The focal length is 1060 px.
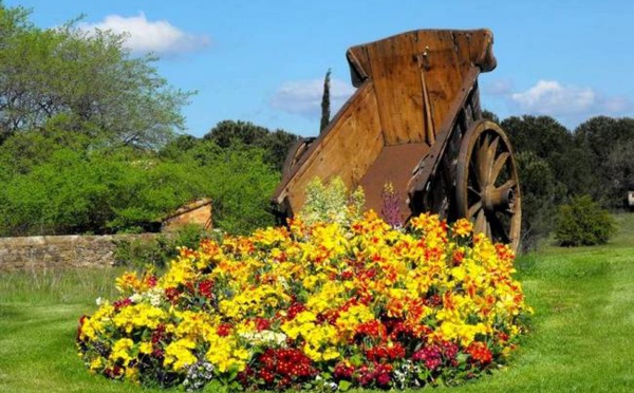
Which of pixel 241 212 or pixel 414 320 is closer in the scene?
pixel 414 320

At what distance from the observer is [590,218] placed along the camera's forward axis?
35.0m

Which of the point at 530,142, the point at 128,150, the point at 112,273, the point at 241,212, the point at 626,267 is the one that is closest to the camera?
the point at 626,267

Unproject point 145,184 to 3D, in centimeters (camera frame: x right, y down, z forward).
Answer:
(-420, -30, 2586)

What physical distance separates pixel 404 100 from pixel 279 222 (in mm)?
2775

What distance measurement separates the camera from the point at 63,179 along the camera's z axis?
25250 mm

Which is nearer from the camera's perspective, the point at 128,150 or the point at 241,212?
the point at 241,212

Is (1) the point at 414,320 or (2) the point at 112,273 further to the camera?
(2) the point at 112,273

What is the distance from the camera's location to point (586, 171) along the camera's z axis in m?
44.0

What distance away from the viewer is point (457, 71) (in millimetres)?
13508

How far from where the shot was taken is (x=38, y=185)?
83.1 feet

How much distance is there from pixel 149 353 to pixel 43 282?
865cm

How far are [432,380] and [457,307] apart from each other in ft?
2.28

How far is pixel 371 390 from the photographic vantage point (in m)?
7.54

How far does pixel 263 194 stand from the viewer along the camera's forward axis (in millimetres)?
26078

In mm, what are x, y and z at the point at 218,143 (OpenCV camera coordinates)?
(-5441, -2939, 58250)

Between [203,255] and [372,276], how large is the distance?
178 centimetres

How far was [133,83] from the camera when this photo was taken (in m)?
36.5

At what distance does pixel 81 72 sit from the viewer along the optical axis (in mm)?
35094

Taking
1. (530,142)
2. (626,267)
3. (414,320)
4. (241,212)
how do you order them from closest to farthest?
1. (414,320)
2. (626,267)
3. (241,212)
4. (530,142)

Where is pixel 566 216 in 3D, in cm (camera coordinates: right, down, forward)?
(817, 64, 3456)

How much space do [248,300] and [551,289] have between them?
13.4 ft

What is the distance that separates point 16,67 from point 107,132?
390 cm
